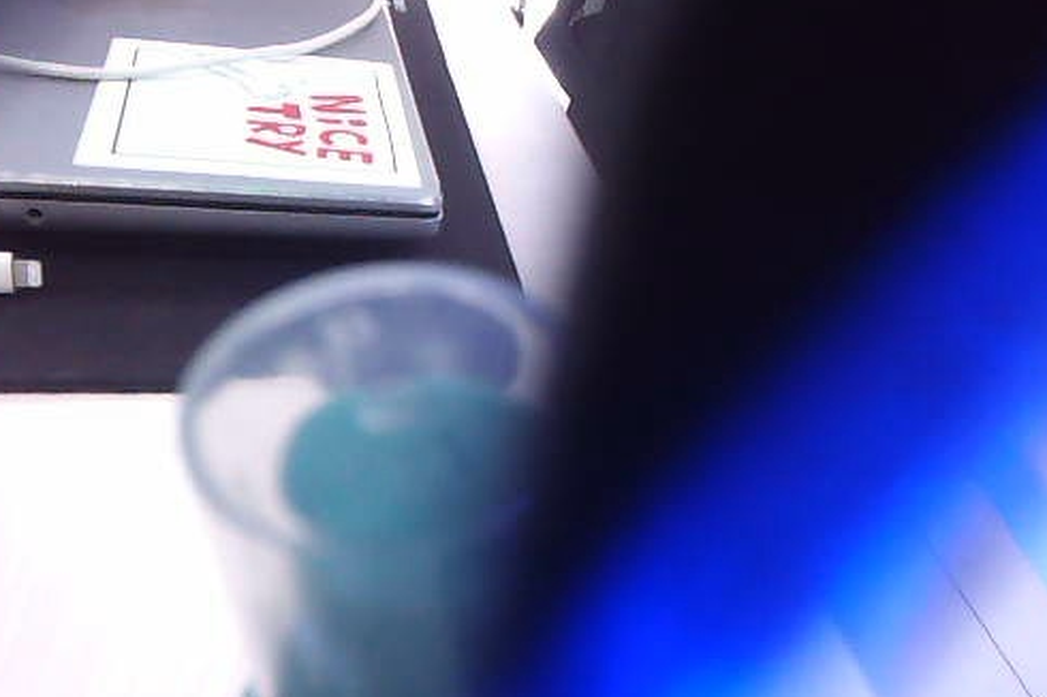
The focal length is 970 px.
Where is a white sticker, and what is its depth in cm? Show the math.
Location: (306, 118)
Edges: (91, 107), (406, 124)
Size in the image = sqrt((406 - 91)**2 + (124 - 107)**2) = 315 px
Real size ~ 8.9 cm
Depth = focal length * real size / size in the image = 970 * 8.9 / 315 = 27.4 cm
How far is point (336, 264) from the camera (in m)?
0.27
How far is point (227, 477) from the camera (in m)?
0.20
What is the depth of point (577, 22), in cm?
104.6
